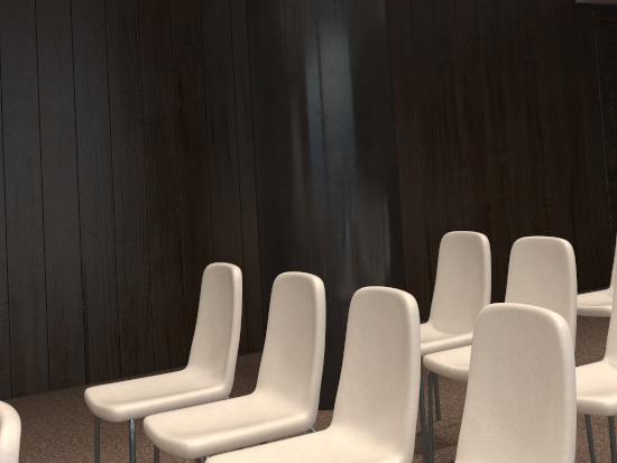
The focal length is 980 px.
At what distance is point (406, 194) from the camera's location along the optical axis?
7.42m

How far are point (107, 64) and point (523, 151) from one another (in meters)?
3.46

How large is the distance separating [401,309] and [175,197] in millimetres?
3907

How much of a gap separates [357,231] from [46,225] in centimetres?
210

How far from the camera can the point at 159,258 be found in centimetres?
656

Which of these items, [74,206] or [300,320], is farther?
[74,206]

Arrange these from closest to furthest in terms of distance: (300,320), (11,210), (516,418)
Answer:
1. (516,418)
2. (300,320)
3. (11,210)

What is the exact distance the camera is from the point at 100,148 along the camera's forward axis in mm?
6346

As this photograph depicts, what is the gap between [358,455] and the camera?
291cm

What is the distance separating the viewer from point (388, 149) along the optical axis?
17.5ft

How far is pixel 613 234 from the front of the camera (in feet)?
27.6

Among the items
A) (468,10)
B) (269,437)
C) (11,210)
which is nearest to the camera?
(269,437)

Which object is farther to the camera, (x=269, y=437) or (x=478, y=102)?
(x=478, y=102)

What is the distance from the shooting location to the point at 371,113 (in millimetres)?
5218

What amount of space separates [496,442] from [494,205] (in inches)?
213

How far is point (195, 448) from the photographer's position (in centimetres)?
313

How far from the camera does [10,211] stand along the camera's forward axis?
20.1 ft

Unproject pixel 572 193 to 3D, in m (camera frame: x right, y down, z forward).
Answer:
(2.23, -0.31, 8.21)

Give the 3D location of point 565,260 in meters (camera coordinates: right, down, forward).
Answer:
(1.03, 0.12, 3.94)

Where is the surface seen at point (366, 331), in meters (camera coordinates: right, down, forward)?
(0.18, 0.30, 3.07)

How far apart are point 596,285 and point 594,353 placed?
253 centimetres

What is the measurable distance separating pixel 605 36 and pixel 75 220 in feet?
15.8

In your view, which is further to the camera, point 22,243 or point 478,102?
point 478,102
